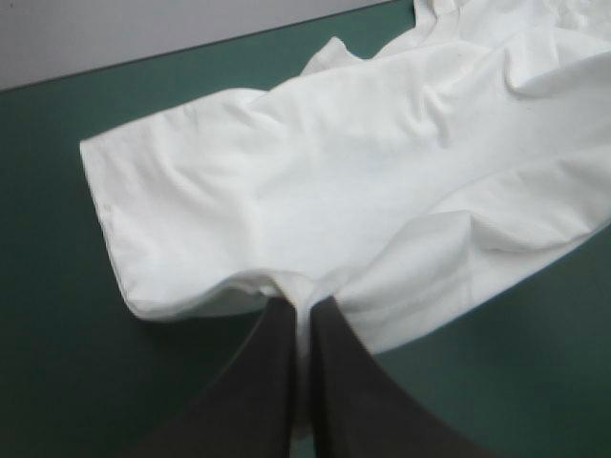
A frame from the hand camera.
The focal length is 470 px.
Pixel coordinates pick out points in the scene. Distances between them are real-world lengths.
How distant is point (x=360, y=383) from point (x=503, y=406)?
0.315 m
What distance separates point (x=136, y=350) from the camera?
0.313 m
Estimate depth: point (x=56, y=339).
0.304 m
At what distance from the camera does point (x=503, y=406) appear?
0.339 m
How much more distant than point (x=360, y=383) is point (x=123, y=228)?
0.256 m
Is point (x=72, y=210) further away from the camera than point (x=32, y=372)? Write 1 for yes and 0 for no.
1
Point (x=123, y=228) to point (x=56, y=339), how far?
0.081 m
